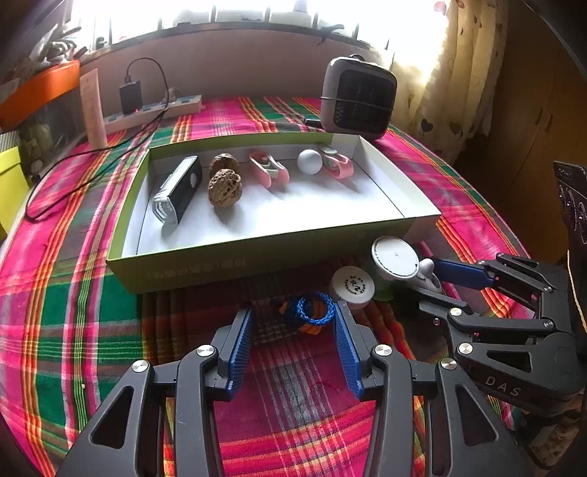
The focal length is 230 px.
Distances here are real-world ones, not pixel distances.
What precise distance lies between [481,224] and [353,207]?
210mm

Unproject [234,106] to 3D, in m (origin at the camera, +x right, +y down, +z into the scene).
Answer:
(-0.121, -0.295, 0.392)

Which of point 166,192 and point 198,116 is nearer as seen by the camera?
point 166,192

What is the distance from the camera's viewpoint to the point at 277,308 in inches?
5.23

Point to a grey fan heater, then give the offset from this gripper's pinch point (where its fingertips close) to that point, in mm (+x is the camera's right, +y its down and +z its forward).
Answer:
(357, 97), offset (97, -261, 144)

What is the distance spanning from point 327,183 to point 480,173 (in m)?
1.012

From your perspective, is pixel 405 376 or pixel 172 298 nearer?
pixel 405 376

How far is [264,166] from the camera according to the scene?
205 mm

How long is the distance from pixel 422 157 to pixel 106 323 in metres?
0.487

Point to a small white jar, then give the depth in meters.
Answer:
(352, 288), 0.126 meters

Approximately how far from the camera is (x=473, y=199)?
28.1 cm

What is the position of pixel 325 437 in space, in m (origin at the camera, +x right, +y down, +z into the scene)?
(0.016, 0.097, 0.086)

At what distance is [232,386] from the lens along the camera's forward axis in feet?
0.216

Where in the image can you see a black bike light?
(178, 193)

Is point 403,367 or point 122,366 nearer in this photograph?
point 403,367

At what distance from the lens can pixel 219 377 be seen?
0.068 m

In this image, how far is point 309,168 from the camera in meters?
0.218

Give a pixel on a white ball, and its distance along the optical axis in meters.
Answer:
(309, 161), 0.215 meters

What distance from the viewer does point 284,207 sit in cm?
19.1

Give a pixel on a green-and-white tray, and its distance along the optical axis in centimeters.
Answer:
[256, 252], 12.4 centimeters

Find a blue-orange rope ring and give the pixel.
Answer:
(312, 313)

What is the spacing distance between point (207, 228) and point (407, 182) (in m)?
0.183

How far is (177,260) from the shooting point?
10.9 centimetres
